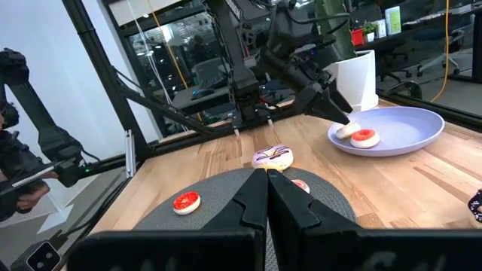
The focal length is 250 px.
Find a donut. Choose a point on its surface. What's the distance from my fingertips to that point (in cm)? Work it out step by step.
Where the fingertips would meet: pixel (269, 178), depth ≈ 10.9 cm
Donut: pixel (273, 158), depth ≈ 47.0 cm
Forward = object depth - fingertip depth = 47.0 - 10.9 = 36.1 cm
Right of the fingertips ≈ 4.4 cm
Down from the fingertips ≈ 2.3 cm
Total distance = √(forward² + right² + down²) = √(36.1² + 4.4² + 2.3²) = 36.4 cm
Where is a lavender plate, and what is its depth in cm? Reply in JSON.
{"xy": [409, 126], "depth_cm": 47.7}
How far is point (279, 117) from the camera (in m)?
0.765
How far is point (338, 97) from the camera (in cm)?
49.8
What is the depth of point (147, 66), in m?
3.486
